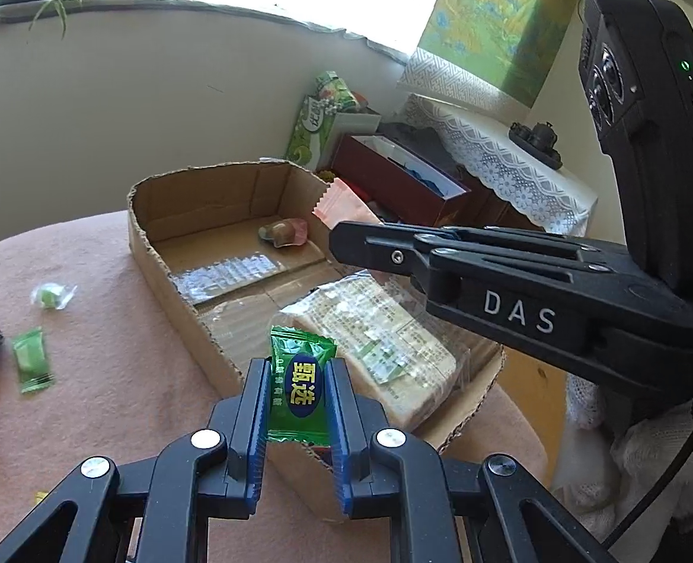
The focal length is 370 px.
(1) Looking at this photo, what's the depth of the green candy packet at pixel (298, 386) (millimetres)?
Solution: approx. 117 mm
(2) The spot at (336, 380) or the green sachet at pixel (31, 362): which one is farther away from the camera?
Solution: the green sachet at pixel (31, 362)
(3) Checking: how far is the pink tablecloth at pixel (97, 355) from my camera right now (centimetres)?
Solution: approx. 19.0 cm
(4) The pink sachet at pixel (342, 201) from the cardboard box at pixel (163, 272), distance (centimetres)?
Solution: approx. 10.5 cm
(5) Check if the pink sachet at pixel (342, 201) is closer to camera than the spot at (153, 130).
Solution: yes
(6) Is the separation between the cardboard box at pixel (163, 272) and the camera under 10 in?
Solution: yes
